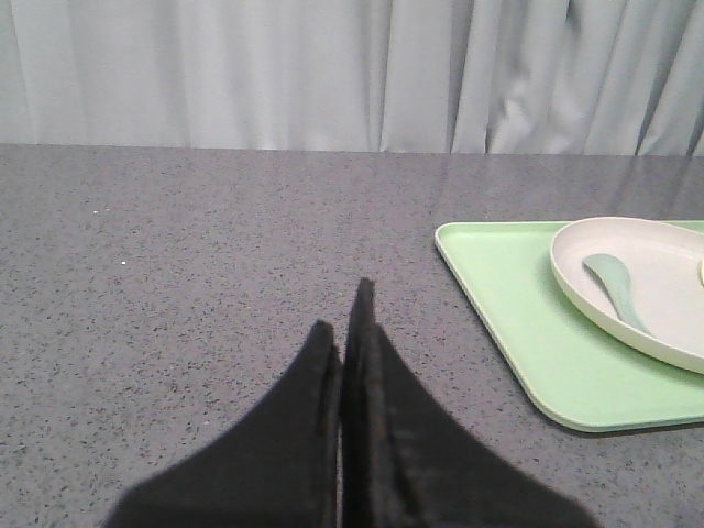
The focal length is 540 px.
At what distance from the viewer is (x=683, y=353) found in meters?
0.38

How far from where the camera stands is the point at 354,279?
0.48 meters

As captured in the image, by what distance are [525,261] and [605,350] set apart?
0.13 m

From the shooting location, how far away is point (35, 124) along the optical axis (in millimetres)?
660

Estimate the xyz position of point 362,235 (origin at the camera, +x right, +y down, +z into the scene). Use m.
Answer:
(0.010, -0.004, 0.546)

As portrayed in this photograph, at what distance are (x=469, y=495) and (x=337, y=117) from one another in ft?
2.30

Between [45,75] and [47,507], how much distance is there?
52.5 cm

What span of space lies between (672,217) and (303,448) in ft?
2.33

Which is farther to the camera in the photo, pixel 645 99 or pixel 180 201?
pixel 645 99

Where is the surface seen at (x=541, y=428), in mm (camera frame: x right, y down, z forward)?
(121, 121, 348)

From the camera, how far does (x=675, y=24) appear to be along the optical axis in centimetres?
76.4

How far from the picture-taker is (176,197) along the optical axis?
583 millimetres

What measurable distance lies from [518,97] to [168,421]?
64.5 centimetres

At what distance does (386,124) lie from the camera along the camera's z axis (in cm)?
74.8

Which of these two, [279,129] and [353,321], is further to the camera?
[279,129]

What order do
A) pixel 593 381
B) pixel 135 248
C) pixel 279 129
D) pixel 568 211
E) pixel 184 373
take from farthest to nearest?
pixel 279 129, pixel 568 211, pixel 135 248, pixel 593 381, pixel 184 373

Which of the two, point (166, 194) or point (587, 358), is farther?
point (166, 194)

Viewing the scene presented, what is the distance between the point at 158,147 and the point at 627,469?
2.023ft

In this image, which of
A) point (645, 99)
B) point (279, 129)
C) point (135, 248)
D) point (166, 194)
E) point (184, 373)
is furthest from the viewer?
point (645, 99)

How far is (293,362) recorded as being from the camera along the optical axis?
102 mm

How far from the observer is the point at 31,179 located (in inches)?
23.15

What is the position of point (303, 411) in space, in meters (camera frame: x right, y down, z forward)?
(-0.007, 0.026, 0.081)

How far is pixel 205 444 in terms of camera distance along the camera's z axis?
0.31 meters
